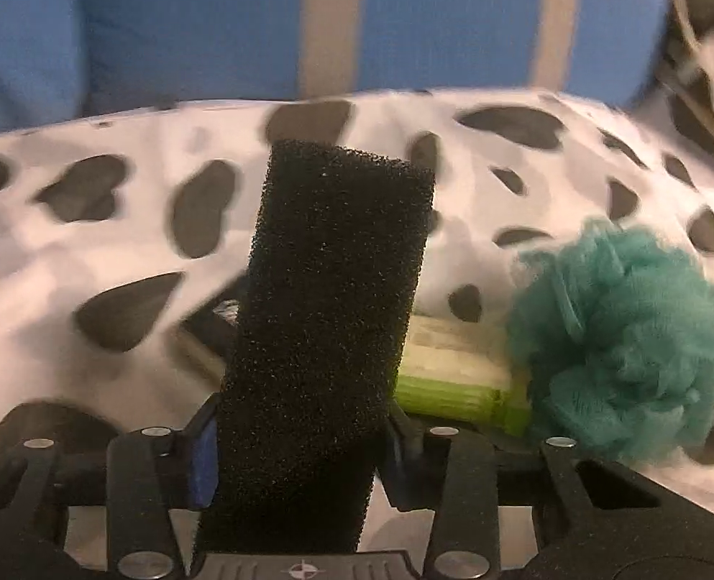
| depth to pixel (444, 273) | 32.6 cm |
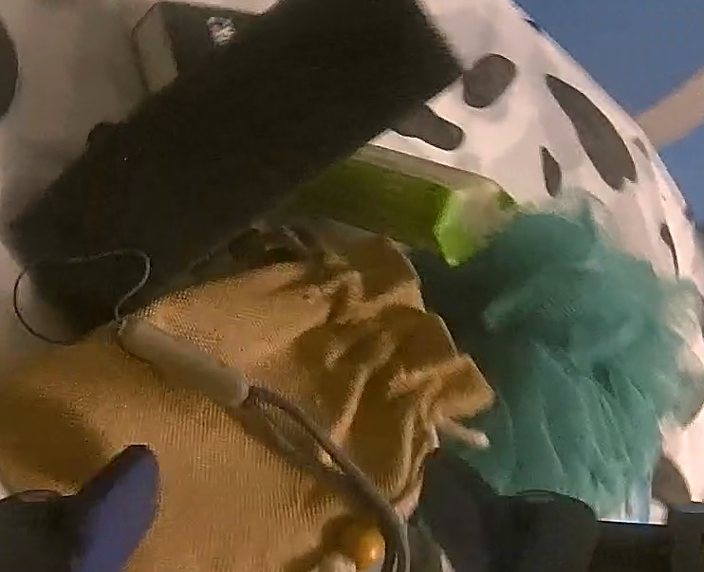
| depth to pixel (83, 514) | 9.7 cm |
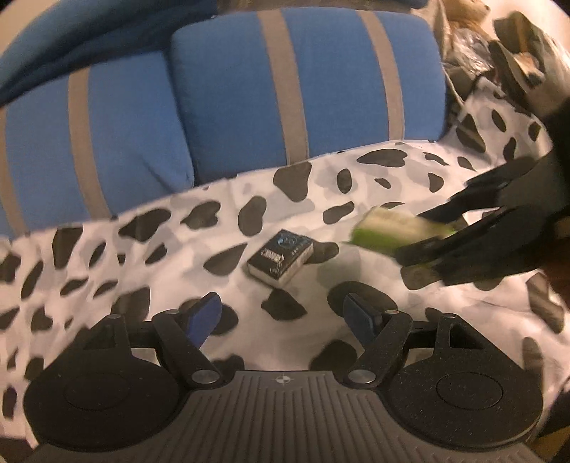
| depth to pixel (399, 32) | 39.7 cm |
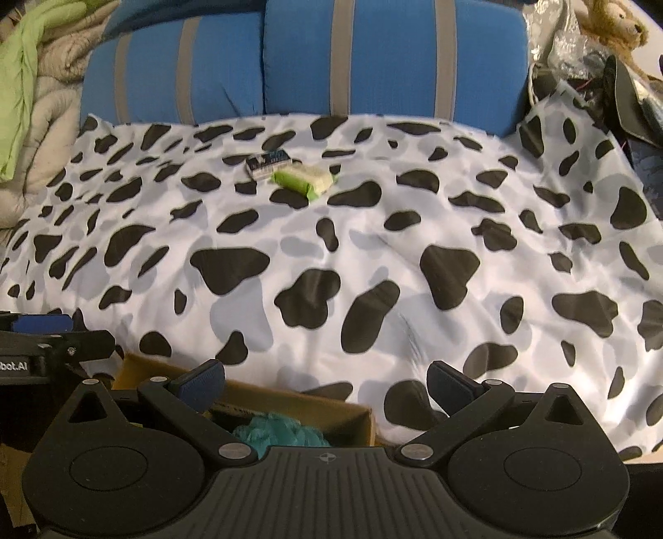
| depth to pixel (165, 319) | 32.6 cm |
